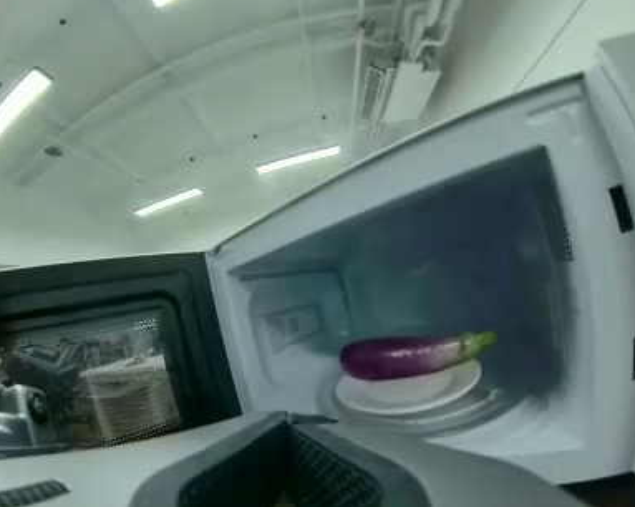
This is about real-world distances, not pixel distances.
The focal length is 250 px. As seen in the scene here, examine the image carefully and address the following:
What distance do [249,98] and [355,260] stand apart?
3.150 meters

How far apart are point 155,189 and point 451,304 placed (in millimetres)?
4702

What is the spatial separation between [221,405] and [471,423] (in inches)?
8.84

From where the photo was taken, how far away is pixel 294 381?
0.293 metres

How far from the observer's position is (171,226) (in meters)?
4.577

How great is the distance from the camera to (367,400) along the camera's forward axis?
0.695 ft

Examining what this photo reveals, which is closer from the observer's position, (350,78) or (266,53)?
(266,53)

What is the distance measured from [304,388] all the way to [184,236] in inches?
196.65

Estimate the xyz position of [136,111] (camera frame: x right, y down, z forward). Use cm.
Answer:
(-202.2, -172.4, 231.4)

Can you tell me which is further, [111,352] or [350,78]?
[350,78]

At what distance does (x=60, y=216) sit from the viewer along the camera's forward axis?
117.24 inches

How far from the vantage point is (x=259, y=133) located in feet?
11.291

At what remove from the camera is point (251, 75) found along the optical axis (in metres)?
2.451

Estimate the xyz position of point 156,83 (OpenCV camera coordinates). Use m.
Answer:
(-1.619, -1.859, 2.103)

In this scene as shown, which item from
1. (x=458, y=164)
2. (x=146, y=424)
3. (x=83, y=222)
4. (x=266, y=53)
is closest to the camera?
(x=458, y=164)

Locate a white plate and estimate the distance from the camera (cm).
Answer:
(408,400), 19.4 cm

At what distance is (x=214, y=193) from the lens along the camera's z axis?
4.322m

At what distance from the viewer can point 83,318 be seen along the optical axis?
0.155m
